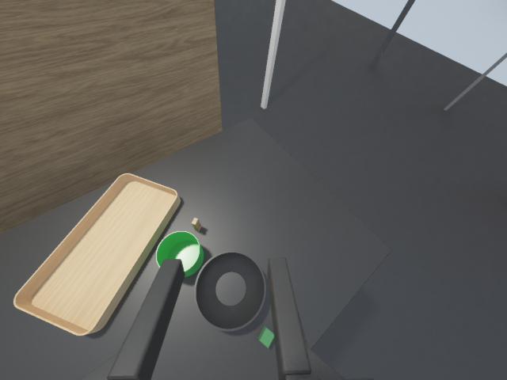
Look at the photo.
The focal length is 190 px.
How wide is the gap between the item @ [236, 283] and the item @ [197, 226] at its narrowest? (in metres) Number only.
0.080

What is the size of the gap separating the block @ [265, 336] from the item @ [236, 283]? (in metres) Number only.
0.033

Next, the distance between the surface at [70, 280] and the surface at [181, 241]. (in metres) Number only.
0.222

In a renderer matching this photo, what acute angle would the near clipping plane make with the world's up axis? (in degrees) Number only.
60

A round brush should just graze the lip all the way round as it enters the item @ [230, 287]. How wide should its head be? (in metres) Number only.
0.133

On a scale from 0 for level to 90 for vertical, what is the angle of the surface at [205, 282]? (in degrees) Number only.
49

